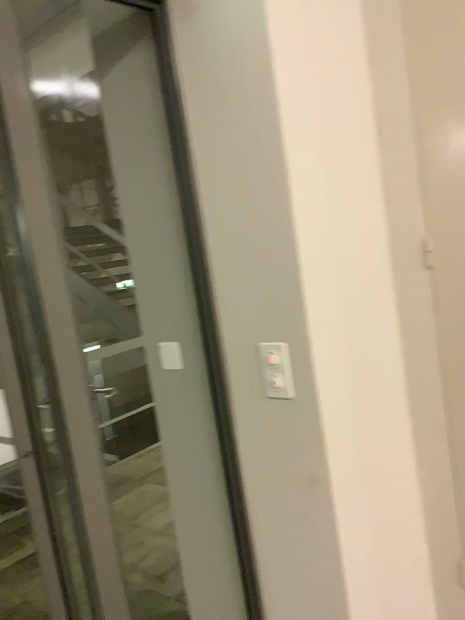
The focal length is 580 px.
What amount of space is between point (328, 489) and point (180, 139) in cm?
97

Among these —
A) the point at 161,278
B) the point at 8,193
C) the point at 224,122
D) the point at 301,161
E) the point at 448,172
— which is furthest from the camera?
the point at 161,278

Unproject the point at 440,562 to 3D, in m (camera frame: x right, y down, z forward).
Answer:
(0.62, 0.75, 1.72)

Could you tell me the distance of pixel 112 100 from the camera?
1671 millimetres

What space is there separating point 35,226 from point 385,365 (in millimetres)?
964

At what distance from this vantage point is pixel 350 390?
1.42m

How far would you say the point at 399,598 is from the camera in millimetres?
1555

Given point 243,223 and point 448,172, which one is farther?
point 448,172

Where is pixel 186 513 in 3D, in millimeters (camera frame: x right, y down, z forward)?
(-143, 631, 1792)

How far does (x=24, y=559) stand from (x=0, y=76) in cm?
264

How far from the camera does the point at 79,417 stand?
1237mm

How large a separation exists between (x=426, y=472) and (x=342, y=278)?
2.31 ft

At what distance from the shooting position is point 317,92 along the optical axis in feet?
4.41

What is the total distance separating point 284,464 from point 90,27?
1.30 m

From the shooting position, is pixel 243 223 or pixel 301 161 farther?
pixel 243 223

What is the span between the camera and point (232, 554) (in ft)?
5.63

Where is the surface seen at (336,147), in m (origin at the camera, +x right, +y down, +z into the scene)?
(0.25, -0.39, 1.41)

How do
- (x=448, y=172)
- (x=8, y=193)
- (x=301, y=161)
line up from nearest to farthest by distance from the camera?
(x=8, y=193) → (x=301, y=161) → (x=448, y=172)

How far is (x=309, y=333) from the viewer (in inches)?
53.3

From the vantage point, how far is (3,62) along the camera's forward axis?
1123mm

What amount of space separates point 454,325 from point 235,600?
40.7 inches

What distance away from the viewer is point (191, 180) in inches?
60.4

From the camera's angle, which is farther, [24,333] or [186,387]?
[186,387]
